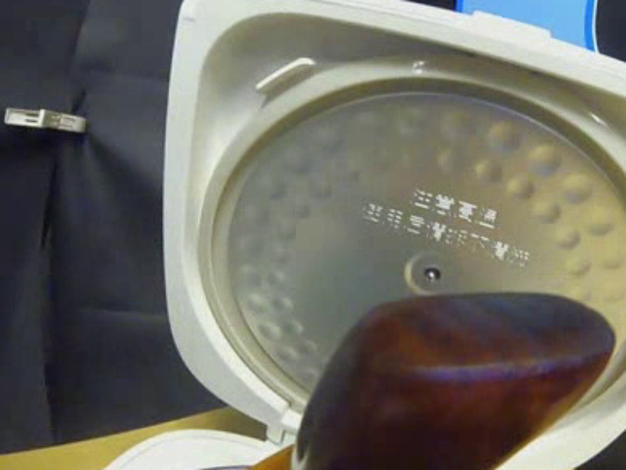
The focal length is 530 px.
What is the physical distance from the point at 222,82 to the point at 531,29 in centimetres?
10.8

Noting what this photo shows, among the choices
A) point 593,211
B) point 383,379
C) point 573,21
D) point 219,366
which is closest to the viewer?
point 383,379

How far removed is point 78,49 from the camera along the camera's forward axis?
0.51 meters

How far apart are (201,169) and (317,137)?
50 millimetres

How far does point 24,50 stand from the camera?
495 millimetres

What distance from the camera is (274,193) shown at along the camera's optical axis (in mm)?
203

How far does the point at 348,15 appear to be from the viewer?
5.70 inches

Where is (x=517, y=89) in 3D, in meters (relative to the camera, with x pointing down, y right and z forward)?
(-0.050, 0.062, 0.145)

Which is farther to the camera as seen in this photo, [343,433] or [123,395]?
[123,395]

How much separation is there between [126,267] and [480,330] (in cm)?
61.1

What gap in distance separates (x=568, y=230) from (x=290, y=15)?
125mm

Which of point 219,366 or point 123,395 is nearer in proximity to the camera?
point 219,366

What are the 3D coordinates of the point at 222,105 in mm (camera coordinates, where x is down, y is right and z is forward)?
(-54, -34, 185)

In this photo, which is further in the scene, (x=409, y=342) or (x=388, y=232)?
(x=388, y=232)

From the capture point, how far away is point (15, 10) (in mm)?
465

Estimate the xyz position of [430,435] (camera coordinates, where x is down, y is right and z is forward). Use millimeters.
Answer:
(29, 15, 61)

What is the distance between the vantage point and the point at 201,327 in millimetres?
240

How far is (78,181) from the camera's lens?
594mm

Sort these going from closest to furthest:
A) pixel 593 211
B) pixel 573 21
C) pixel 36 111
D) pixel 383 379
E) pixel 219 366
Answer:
1. pixel 383 379
2. pixel 593 211
3. pixel 219 366
4. pixel 573 21
5. pixel 36 111

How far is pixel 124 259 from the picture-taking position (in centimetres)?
61.8

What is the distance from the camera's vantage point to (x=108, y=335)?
63.2 centimetres

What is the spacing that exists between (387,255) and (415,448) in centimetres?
14.2

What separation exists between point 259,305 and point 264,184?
0.07 m
